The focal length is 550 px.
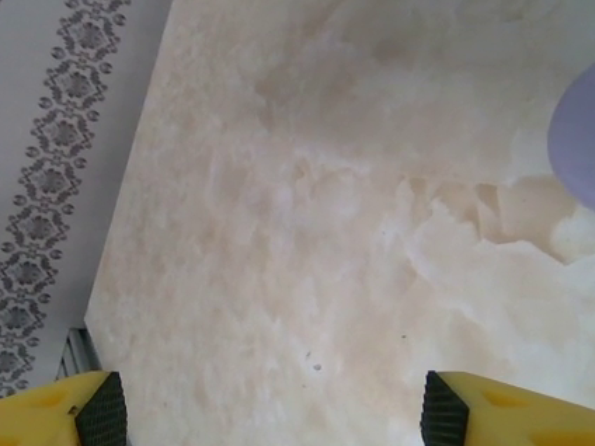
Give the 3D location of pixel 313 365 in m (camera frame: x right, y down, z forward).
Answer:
(0.008, 0.070, 0.277)

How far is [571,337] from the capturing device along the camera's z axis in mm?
174

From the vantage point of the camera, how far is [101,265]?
64.0cm

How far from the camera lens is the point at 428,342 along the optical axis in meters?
0.220

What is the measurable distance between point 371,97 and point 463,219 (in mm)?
91

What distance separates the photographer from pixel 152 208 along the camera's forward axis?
0.527m

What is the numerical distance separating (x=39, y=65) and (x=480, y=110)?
0.550 metres

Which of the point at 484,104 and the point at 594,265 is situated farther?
the point at 484,104

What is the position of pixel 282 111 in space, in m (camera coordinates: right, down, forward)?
(-0.010, -0.071, 0.347)

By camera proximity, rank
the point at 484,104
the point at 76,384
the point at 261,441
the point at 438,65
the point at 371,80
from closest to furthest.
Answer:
the point at 76,384 → the point at 484,104 → the point at 438,65 → the point at 371,80 → the point at 261,441

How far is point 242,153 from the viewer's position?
385 millimetres

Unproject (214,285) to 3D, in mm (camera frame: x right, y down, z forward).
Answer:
(-58, 43, 385)

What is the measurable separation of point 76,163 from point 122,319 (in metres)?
0.226

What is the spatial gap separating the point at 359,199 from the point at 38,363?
59.6 cm

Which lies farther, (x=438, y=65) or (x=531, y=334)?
(x=438, y=65)

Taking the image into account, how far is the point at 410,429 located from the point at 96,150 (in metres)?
0.556

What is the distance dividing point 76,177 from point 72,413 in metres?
0.637

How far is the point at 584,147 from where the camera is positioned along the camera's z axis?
15.8 cm

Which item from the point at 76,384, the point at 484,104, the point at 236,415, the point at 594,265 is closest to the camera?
the point at 76,384

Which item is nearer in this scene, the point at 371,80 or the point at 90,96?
the point at 371,80

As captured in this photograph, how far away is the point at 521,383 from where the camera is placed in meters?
0.185

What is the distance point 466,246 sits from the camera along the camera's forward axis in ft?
0.698

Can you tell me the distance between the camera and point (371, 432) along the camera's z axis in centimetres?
23.6
